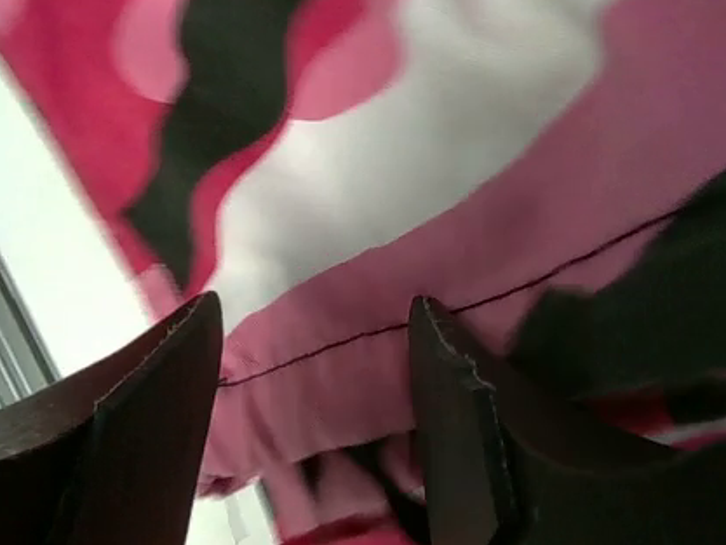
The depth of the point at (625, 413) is 12.8 centimeters.
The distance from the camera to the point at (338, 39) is 14.2 centimeters.
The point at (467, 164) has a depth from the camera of 13.5 centimeters.
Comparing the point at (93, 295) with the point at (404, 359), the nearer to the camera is the point at (404, 359).
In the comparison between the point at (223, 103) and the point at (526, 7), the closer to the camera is the point at (526, 7).
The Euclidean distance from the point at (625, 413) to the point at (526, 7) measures 7.6 centimeters.
